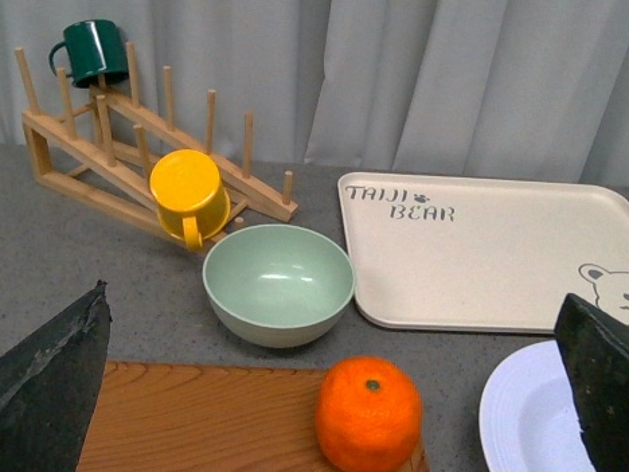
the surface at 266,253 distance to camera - 0.540 m
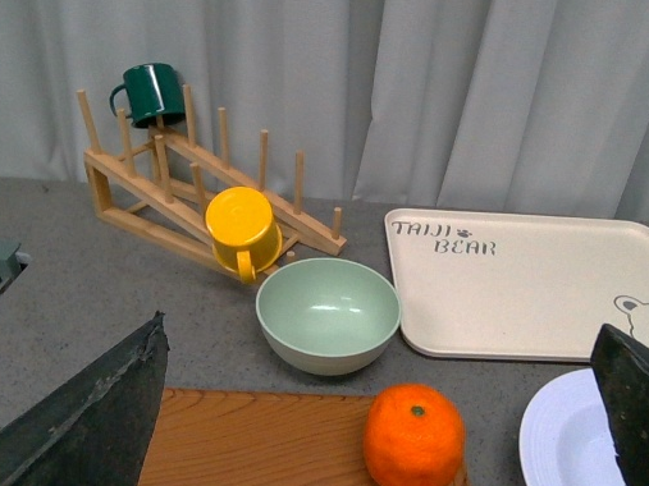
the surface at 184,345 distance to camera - 0.499 m
